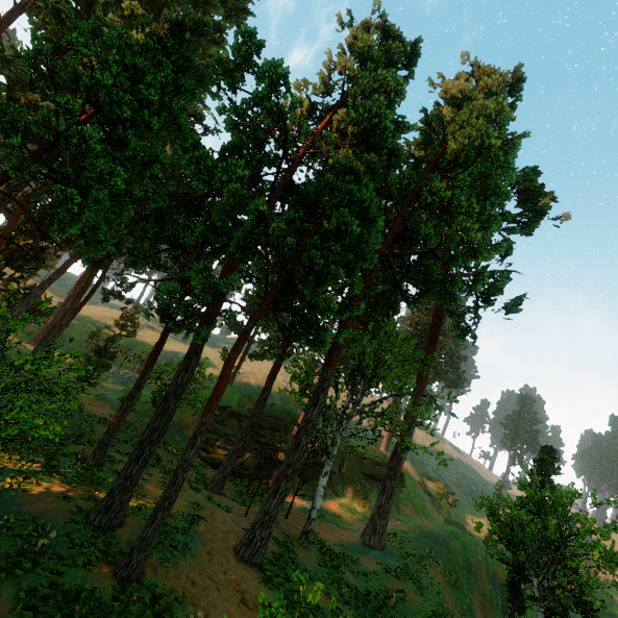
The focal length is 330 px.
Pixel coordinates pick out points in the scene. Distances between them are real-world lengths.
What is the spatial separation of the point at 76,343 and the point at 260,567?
46.1m

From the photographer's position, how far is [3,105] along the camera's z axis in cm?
1330

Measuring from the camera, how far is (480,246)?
2396 cm

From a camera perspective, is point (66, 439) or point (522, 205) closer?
point (66, 439)

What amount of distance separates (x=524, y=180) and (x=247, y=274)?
87.1 feet

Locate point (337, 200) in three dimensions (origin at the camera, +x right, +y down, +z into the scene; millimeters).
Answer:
(1475, -5532, 17083)

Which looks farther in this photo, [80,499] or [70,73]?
[80,499]

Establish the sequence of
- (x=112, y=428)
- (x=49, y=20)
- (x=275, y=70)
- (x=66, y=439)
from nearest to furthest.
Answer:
(x=275, y=70) → (x=112, y=428) → (x=66, y=439) → (x=49, y=20)

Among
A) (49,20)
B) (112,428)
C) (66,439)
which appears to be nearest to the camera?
(112,428)

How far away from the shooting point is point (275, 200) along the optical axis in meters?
20.0

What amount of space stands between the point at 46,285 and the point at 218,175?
22024mm

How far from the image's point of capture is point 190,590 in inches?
498

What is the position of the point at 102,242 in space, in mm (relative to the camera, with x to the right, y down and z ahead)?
(-9414, -3050, 15534)

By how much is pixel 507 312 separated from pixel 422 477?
136 ft

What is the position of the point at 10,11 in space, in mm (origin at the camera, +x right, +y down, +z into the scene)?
(-32195, -32159, 37320)

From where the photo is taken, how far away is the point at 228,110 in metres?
19.9

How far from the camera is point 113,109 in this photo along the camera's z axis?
555 inches

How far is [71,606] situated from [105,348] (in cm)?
2868

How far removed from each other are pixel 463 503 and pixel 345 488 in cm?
4112

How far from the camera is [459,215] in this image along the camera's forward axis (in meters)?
23.6

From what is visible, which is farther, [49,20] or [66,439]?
[49,20]

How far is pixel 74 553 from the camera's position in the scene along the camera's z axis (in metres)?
11.8

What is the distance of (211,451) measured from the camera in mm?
33089
